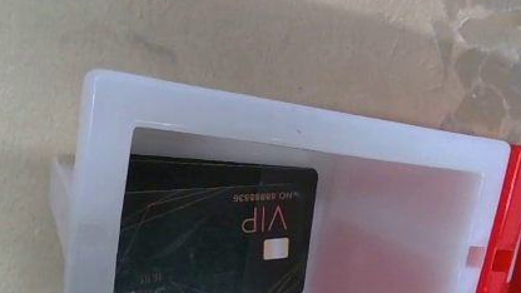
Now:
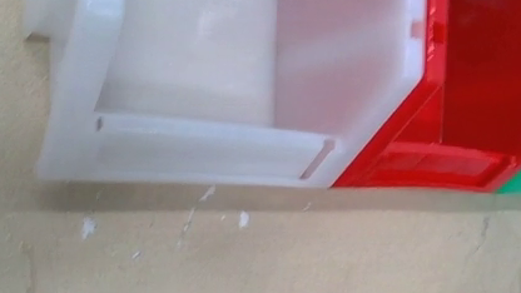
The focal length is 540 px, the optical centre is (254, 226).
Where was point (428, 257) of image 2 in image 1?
out of view
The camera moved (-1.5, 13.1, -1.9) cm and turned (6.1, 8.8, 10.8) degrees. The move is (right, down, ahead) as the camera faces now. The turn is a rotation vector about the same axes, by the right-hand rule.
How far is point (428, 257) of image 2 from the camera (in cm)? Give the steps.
Same point in image 1: out of view, so can't triangulate
Depth by eye ≈ 32.1 cm
